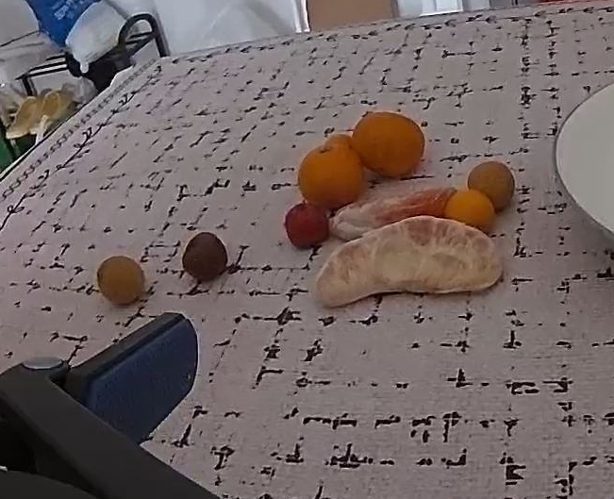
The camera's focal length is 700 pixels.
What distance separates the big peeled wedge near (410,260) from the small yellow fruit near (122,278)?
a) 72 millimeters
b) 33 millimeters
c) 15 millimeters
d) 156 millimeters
d

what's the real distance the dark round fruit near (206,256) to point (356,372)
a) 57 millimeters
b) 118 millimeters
b

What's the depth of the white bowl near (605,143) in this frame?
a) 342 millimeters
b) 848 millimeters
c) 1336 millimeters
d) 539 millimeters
a

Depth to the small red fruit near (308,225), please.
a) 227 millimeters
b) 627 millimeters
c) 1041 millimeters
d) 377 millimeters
d

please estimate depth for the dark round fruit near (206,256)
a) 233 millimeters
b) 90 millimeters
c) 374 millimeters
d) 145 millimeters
c

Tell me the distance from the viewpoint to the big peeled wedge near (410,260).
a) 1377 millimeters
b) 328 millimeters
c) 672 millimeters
b

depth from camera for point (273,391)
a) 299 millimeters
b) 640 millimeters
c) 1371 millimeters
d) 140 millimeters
a

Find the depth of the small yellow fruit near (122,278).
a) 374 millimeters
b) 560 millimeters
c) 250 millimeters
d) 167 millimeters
a

